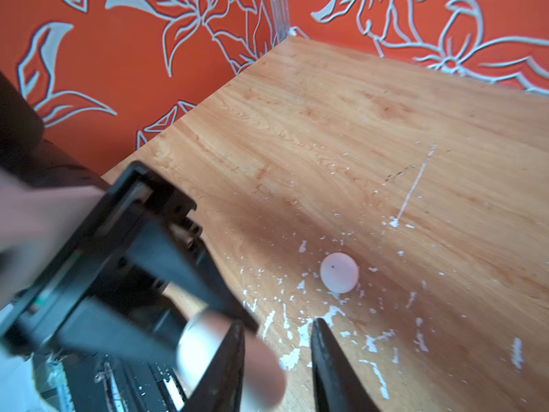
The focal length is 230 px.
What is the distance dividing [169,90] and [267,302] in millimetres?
580

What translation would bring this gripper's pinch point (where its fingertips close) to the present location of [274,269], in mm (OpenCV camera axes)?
(0, 41, 251)

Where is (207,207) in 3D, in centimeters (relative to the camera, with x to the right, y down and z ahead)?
(-12.7, 0.1, 43.8)

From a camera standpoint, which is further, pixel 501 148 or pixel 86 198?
pixel 501 148

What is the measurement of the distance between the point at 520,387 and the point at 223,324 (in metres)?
0.32

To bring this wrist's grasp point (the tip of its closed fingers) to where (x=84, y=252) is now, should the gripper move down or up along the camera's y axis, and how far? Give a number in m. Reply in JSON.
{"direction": "up", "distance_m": 0.026}

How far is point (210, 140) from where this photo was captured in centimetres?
53.8

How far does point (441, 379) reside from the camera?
0.808 ft

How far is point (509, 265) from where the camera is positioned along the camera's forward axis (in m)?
0.28

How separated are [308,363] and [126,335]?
0.770 feet

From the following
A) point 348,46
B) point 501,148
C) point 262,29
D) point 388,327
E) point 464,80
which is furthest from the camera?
point 262,29

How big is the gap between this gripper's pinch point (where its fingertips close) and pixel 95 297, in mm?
86

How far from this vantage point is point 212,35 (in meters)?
0.62

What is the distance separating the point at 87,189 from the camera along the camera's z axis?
0.383 feet

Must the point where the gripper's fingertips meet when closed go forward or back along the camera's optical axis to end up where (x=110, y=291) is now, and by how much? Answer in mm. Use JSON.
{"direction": "forward", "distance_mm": 28}

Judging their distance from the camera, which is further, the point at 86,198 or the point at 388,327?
the point at 388,327

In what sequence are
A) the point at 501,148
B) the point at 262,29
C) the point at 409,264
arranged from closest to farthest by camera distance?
1. the point at 409,264
2. the point at 501,148
3. the point at 262,29

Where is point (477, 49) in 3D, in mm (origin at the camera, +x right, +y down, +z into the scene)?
(410, -294, 449)

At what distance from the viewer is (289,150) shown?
466 millimetres

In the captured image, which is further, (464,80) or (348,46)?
(348,46)

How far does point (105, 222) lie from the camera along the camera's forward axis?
123 millimetres

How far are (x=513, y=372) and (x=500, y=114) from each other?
1.263 ft

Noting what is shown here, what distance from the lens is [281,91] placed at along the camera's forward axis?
579 millimetres

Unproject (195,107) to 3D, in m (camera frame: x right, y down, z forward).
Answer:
(-0.216, -0.251, 0.625)

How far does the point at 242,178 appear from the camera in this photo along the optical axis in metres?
0.46

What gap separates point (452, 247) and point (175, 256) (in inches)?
13.69

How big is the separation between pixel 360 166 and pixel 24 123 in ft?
1.33
